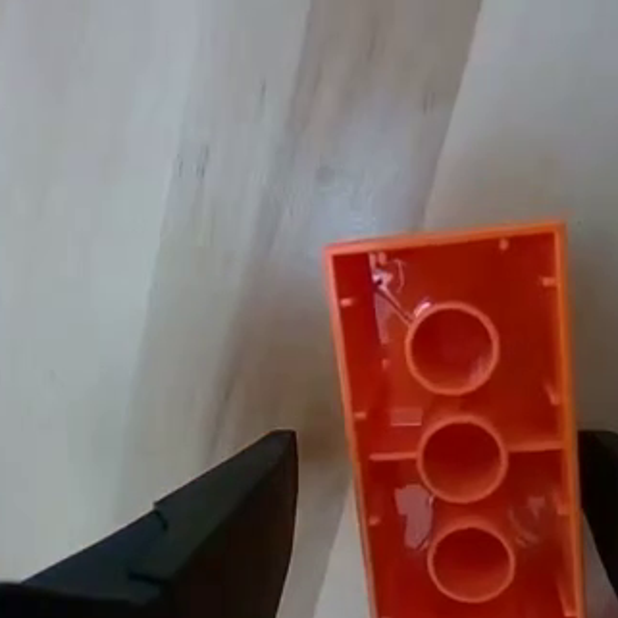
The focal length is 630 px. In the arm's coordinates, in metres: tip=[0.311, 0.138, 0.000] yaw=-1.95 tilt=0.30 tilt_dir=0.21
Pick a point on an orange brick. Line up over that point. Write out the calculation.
Orange brick: pixel (463, 447)
Where the gripper would land: (439, 461)
Offset right in the picture: about 0.006 m
Offset up in the picture: about 0.008 m
Picture right, in the arm's axes = (cos(yaw), sin(yaw)) = (cos(-1.95), sin(-1.95)) = (-0.370, -0.929)
Picture up, in the arm's axes = (-sin(yaw), cos(yaw)) = (0.929, -0.370)
Move = offset right * picture right + offset up * picture up = 0.006 * (-0.370, -0.929) + 0.008 * (0.929, -0.370) = (0.005, -0.009) m
Goal = tip + move = (0.311, 0.138) + (0.005, -0.009) = (0.316, 0.129) m
Distance to move = sqrt(0.005^2 + (-0.009)^2) = 0.010 m
Lined up before the move (within 0.02 m)? 0.010 < 0.02, so yes
